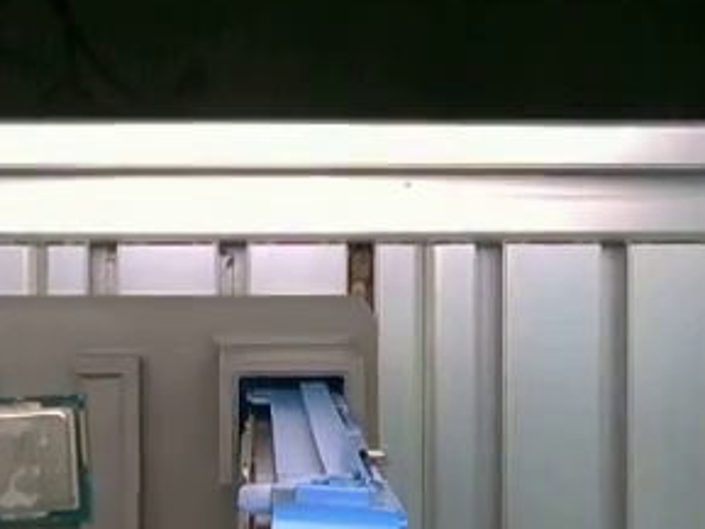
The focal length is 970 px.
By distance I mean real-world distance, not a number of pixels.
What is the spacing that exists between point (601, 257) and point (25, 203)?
17.9cm

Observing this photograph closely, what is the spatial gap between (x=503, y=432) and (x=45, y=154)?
0.165 m

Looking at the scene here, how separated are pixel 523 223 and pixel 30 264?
0.500ft

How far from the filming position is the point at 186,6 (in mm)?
1110

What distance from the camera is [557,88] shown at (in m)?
1.164

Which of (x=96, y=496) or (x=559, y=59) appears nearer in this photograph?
(x=96, y=496)

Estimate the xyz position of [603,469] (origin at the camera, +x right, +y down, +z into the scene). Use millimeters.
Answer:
(78, 64, 311)

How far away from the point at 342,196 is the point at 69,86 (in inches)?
34.82

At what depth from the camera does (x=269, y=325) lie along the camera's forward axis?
11.32 inches

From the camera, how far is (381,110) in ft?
3.743

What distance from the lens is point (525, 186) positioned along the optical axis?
1.003 feet

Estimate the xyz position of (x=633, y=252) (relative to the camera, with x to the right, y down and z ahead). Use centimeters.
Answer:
(8.7, -0.4, 31.0)

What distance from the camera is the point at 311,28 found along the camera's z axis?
3.697 ft

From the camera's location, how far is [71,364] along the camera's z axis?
0.276 metres

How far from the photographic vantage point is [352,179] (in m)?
0.299

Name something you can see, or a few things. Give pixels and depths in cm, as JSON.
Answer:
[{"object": "tray", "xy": [152, 342], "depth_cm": 28.3}, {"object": "chip", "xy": [20, 461], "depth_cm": 27.0}]

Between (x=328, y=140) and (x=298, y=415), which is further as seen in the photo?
(x=328, y=140)

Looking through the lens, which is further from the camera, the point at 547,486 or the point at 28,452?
the point at 547,486
